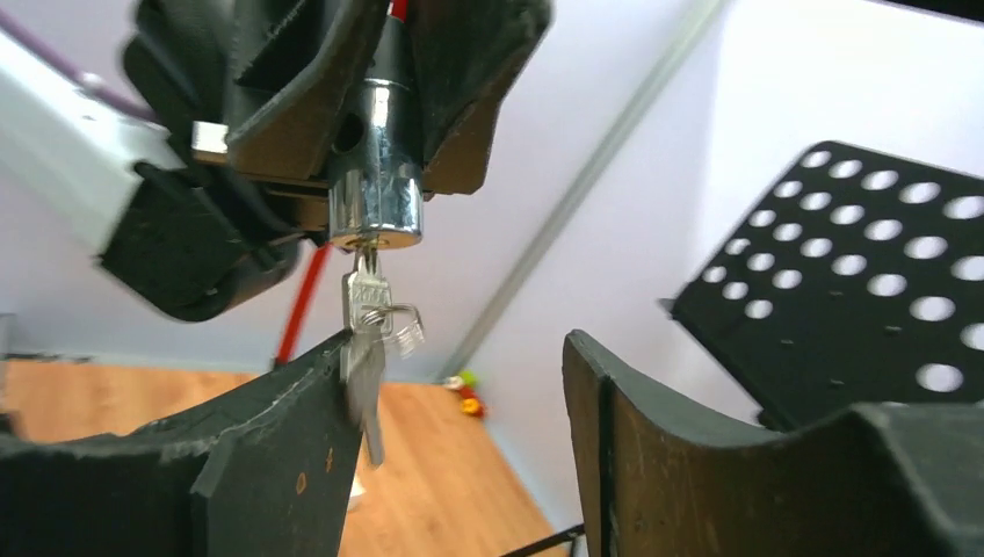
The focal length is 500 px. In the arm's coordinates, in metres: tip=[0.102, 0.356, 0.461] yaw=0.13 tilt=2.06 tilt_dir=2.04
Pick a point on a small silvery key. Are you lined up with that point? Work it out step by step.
Small silvery key: at (364, 294)
Going straight down, the gripper lands: below the picture
Error right in the picture ≈ -0.032 m
Error up in the picture ≈ -0.025 m (measured in the arm's xy plane; from this camera angle, the point appears above the landing spot)
Picture right, in the arm's axes = (cos(yaw), sin(yaw)) = (cos(0.13), sin(0.13)) = (0.992, 0.130)
Picture up, in the arm's axes = (-sin(yaw), cos(yaw)) = (-0.130, 0.992)
Move = error right × picture right + error up × picture up = -0.032 × (0.992, 0.130) + (-0.025) × (-0.130, 0.992) = (-0.028, -0.029) m
Target = tip + move = (0.102, 0.356) + (-0.028, -0.029) = (0.074, 0.327) m
Length of the move = √((-0.028)² + (-0.029)²) = 0.040 m
Lined up (within 0.02 m)? 0.040 ≥ 0.02, so no
